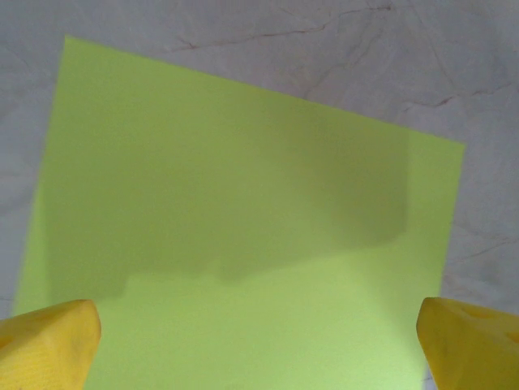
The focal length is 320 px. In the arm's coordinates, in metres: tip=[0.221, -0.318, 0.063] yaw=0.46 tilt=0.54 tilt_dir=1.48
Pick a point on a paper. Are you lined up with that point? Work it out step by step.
Paper: at (243, 204)
Where the gripper would land: (224, 278)
Offset right in the image ~ 0.008 m
Offset up in the image ~ 0.032 m
Image right, in the arm's axes = (cos(yaw), sin(yaw)) = (cos(0.46), sin(0.46)) = (0.896, 0.444)
Image up, in the arm's axes = (-sin(yaw), cos(yaw)) = (-0.444, 0.896)
Move = offset right * image right + offset up * image up = 0.008 * (0.896, 0.444) + 0.032 * (-0.444, 0.896) = (-0.007, 0.032) m
Goal = tip + move = (0.221, -0.318) + (-0.007, 0.032) = (0.214, -0.286) m
Distance to move = sqrt((-0.007)**2 + 0.032**2) = 0.033 m
Lined up (within 0.02 m)? 0.033 >= 0.02, so no
